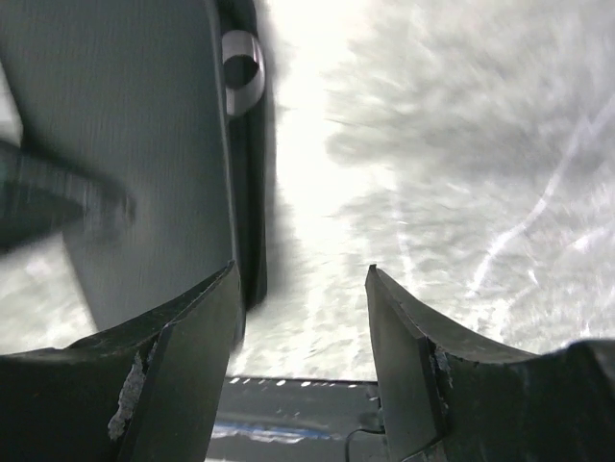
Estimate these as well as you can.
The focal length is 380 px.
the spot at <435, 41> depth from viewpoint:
16.9 cm
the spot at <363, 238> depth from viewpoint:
22.5 cm
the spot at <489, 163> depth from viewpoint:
18.9 cm
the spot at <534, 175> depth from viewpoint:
18.7 cm
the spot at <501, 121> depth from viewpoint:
17.9 cm
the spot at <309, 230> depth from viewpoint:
23.1 cm
